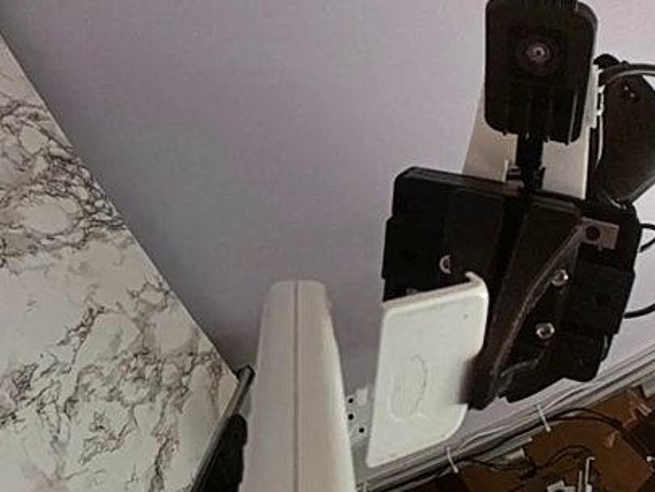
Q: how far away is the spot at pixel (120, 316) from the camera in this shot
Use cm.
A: 60.6cm or so.
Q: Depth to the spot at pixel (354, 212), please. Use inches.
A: Maybe 28.5in.
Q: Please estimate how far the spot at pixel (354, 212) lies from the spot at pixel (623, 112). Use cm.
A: Straight line: 50.2cm.
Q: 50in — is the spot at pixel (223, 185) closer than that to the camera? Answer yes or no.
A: Yes.
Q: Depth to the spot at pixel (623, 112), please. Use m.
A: 0.234m or so.
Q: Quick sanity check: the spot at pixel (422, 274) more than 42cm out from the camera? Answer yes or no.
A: No.
